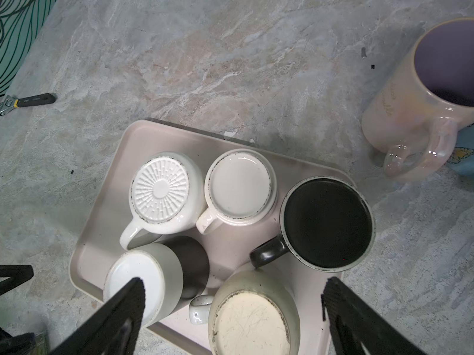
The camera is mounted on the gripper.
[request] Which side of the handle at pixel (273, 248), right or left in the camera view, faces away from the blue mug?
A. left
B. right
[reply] A
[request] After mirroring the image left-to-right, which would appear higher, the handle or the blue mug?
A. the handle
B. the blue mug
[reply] B
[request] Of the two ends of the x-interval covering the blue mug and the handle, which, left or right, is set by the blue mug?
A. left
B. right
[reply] B
